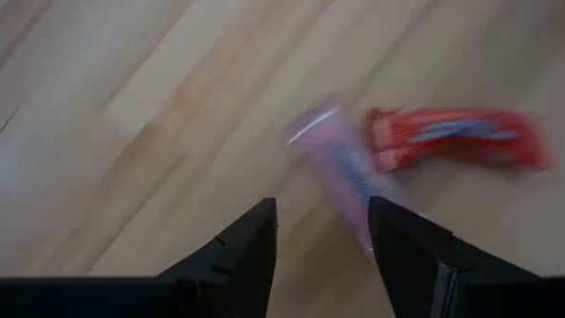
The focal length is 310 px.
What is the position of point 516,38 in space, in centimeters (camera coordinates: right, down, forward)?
(9.2, -4.8, 11.7)

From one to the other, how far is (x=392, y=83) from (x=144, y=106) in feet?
0.364

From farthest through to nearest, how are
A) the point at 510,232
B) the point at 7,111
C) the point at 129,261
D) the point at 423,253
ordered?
the point at 7,111
the point at 129,261
the point at 510,232
the point at 423,253

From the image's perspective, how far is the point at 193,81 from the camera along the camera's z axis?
14.1 cm

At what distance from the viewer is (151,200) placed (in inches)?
5.38

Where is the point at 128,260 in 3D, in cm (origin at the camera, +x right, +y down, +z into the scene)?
(-6.7, 4.4, 13.5)

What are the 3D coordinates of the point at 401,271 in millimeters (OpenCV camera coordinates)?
(31, 29, 79)

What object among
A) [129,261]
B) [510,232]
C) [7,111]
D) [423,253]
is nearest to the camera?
[423,253]

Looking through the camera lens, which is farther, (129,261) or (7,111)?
(7,111)

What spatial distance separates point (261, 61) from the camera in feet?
0.446

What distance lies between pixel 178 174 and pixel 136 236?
0.033 m

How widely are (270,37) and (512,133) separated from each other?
0.103m

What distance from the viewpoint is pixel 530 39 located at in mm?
116

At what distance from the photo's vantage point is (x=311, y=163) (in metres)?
0.125

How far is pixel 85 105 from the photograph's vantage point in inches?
5.92

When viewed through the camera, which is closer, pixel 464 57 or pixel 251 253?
pixel 251 253

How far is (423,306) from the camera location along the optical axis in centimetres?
6.9

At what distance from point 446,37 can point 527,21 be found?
3.1cm

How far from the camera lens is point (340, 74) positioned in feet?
0.421

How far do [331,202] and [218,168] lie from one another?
0.050 m

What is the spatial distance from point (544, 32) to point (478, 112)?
0.141 feet

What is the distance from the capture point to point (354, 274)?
0.382ft

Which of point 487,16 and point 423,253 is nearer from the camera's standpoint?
point 423,253
